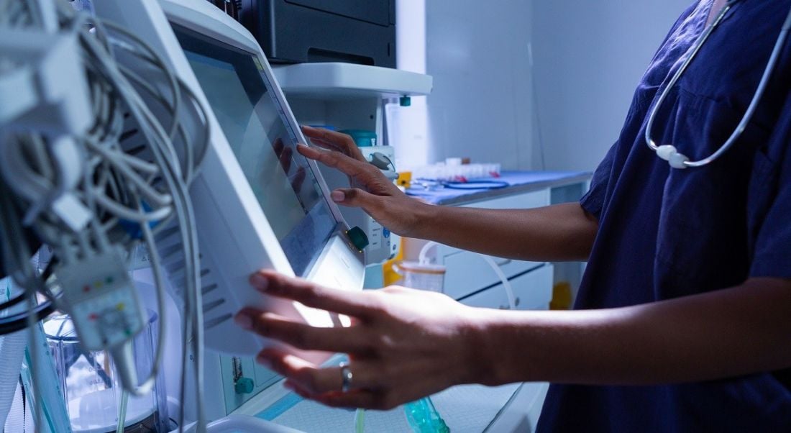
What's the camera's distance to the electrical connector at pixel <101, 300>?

Roughly 454 millimetres.

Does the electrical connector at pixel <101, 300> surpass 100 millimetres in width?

No.

